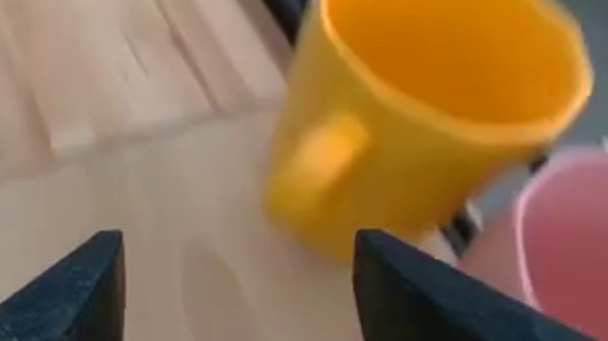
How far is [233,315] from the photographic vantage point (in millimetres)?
244

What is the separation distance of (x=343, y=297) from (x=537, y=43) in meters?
0.115

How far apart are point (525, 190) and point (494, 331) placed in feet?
0.379

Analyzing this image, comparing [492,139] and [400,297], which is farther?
[492,139]

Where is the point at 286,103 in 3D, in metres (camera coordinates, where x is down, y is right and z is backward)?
(-0.025, -0.007, -0.244)

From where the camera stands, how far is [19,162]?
0.983 feet

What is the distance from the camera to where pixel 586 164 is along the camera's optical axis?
7.82 inches

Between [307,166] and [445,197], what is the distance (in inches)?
2.07

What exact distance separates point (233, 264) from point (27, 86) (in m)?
0.158

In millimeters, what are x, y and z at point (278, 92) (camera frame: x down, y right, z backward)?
(-44, -16, -377)

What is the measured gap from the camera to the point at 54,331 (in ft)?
0.217

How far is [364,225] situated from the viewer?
0.239 metres

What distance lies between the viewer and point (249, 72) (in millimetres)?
379

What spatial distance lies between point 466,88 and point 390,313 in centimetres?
17.7

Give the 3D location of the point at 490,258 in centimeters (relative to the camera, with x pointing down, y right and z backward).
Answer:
(2.3, 4.7, -18.4)

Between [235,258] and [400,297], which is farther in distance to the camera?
[235,258]

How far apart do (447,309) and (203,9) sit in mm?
346

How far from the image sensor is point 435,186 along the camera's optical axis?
214mm

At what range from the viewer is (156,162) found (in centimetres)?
27.0

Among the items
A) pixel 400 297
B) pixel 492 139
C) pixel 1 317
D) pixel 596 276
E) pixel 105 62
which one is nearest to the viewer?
pixel 1 317

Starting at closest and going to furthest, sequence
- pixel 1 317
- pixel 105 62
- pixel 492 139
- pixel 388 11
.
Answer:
pixel 1 317 < pixel 492 139 < pixel 388 11 < pixel 105 62

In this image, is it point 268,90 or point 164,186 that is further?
point 268,90

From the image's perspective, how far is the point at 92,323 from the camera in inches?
3.01
